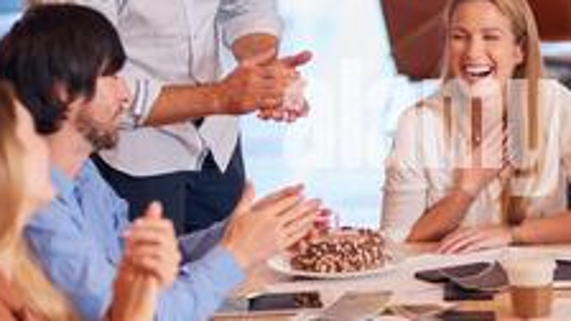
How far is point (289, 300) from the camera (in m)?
4.06
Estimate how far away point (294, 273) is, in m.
4.24
